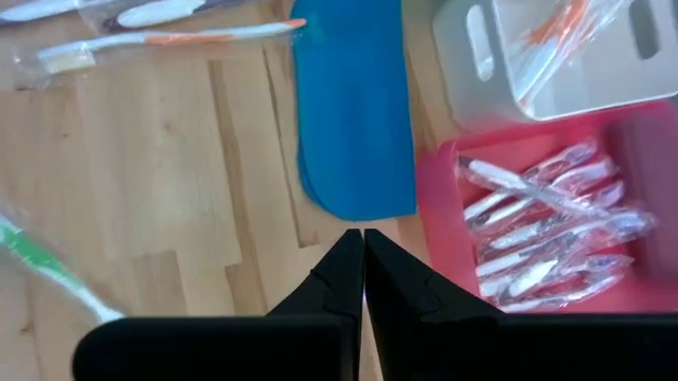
Please tell me the depth of the spot at pixel <630, 78> as seen from the camera. (in cm) Round it.
33 cm.

How far does the spot at pixel <455, 73> lie from the point of view of this shot (cm)? Round it.
30 cm.

Camera-to-spot at pixel <612, 73> range (cm)? Round it.
34 cm.

Estimate the distance from the camera to the spot at pixel <613, 160>. (in cm) Round it.
36 cm.

From the camera, how far is the spot at pixel <505, 125> (cm)? Round it.
27 cm.

